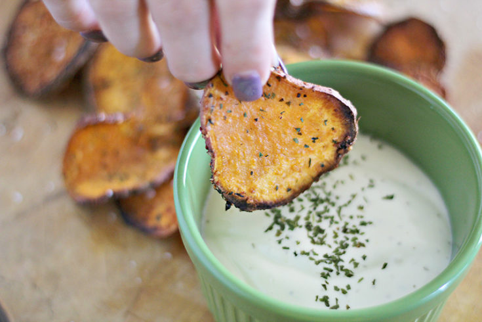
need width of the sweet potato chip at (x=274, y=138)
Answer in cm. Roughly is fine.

5 centimeters

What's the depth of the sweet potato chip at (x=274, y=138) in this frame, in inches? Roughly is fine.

9 inches

